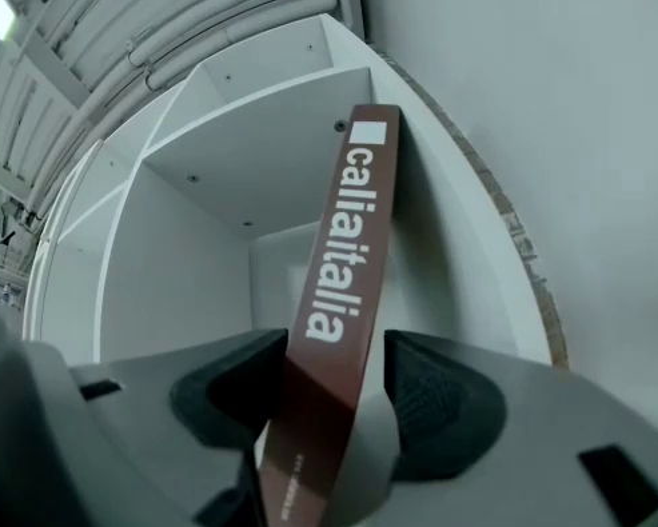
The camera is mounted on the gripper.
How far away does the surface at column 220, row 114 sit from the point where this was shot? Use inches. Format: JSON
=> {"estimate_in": 5.4}
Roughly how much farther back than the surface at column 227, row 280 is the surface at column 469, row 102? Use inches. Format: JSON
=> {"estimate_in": 2.8}
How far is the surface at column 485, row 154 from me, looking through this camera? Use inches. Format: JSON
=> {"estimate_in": 15.7}
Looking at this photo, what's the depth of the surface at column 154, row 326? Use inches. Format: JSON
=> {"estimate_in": 6.3}
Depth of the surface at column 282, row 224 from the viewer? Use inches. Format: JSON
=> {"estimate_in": 13.7}
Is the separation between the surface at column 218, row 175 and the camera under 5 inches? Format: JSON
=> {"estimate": false}
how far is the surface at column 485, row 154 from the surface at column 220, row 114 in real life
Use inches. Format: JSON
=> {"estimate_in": 23.2}
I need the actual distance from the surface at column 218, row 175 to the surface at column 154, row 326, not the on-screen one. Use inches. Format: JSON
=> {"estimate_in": 7.0}
